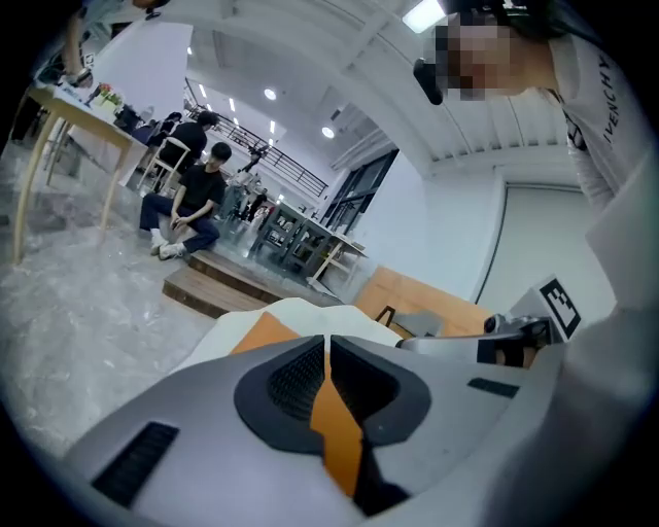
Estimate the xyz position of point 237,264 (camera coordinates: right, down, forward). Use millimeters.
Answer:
(-890, 28, 1410)

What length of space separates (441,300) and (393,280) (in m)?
0.592

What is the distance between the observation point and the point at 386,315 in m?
1.404

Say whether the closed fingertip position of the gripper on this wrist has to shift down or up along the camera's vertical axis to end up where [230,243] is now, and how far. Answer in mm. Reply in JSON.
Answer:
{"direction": "up", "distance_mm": 254}

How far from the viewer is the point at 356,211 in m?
4.216

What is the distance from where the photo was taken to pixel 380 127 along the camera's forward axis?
1.650 m

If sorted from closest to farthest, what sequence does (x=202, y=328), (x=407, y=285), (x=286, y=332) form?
(x=286, y=332) < (x=202, y=328) < (x=407, y=285)

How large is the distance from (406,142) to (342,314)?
247.2 cm

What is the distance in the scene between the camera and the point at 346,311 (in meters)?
0.632

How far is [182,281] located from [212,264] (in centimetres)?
31.4

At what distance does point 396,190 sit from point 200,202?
9.761ft

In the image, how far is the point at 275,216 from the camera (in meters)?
1.918

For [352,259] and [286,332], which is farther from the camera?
[352,259]

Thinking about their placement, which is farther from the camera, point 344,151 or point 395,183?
point 344,151

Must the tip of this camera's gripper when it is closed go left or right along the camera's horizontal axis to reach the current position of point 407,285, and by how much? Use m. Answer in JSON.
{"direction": "right", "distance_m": 0.842}

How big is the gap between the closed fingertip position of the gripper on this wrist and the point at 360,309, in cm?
186.7

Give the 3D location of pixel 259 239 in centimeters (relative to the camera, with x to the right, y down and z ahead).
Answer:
(-85.9, -27.8, 187.5)

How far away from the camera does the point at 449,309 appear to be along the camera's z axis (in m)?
1.094

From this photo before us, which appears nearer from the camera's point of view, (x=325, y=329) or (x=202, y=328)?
(x=325, y=329)

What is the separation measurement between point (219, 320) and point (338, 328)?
396 millimetres

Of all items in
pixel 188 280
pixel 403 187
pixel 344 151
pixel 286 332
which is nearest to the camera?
pixel 286 332

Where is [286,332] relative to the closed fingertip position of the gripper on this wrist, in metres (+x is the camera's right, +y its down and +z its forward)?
(-0.129, 0.159, 0.318)

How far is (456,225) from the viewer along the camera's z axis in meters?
1.416

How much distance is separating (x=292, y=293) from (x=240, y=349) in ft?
4.234

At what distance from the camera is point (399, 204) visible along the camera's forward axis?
2.403m

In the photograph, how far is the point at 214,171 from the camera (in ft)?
3.850

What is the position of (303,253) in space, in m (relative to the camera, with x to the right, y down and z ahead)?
(-0.420, -0.128, 2.640)
